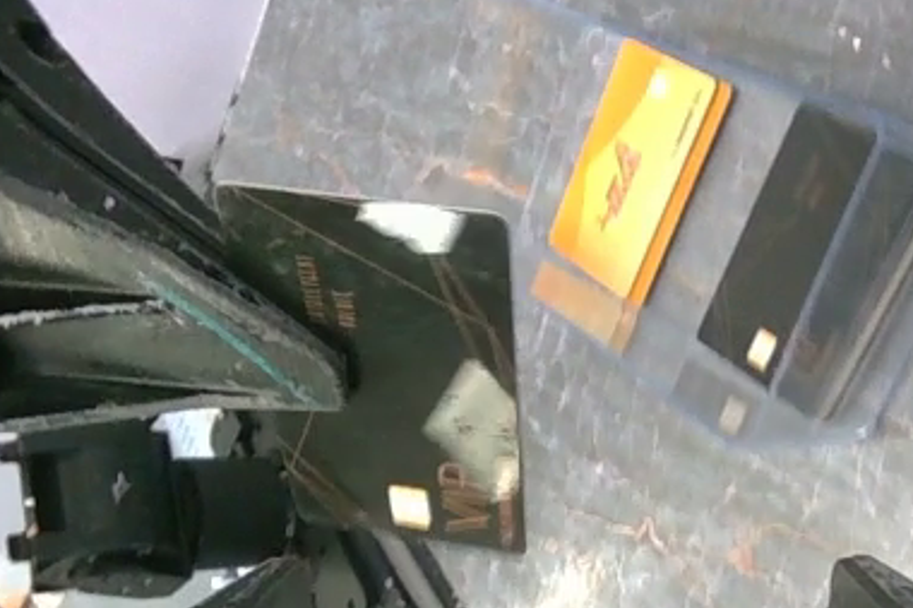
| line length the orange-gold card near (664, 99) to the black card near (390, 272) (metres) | 0.228 |
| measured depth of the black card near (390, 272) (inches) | 7.4 |
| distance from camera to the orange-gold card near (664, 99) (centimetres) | 38.3 |
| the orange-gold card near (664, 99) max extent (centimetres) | 8.6 |
